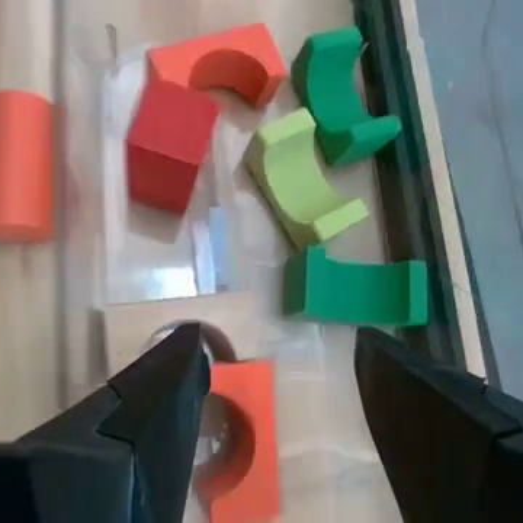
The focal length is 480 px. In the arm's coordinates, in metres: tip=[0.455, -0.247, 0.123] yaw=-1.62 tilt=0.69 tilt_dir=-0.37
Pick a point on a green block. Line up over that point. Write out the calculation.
Green block: at (353, 132)
Spot straight below the gripper: (196, 375)
Gap right in the image ≈ 0.067 m
Gap up in the image ≈ 0.115 m
Image right, in the arm's axes = (cos(yaw), sin(yaw)) = (cos(-1.62), sin(-1.62)) = (-0.049, -0.999)
Image up, in the arm's axes = (-sin(yaw), cos(yaw)) = (0.999, -0.049)
Move = gap right × image right + gap up × image up = 0.067 × (-0.049, -0.999) + 0.115 × (0.999, -0.049) = (0.112, -0.073) m
Goal = tip + move = (0.455, -0.247) + (0.112, -0.073) = (0.567, -0.320) m
Length of the move = √(0.112² + (-0.073)²) = 0.134 m
Lined up before the move (within 0.02 m)? 0.134 ≥ 0.02, so no
